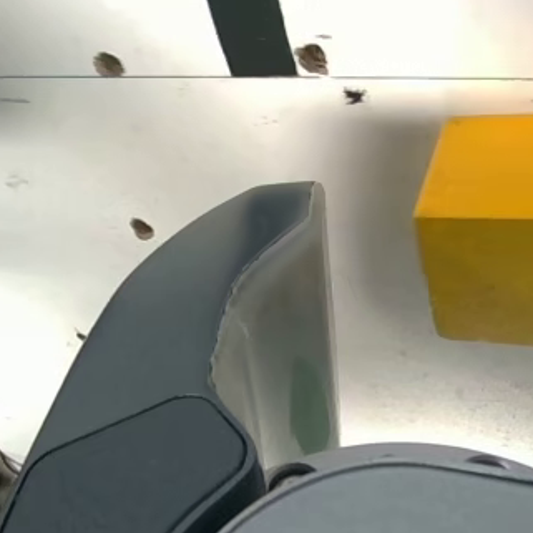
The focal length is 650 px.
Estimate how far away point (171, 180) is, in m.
0.215
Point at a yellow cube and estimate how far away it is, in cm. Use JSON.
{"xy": [517, 231], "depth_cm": 13.3}
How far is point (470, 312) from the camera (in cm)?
15.3
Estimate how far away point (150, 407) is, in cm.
7.6
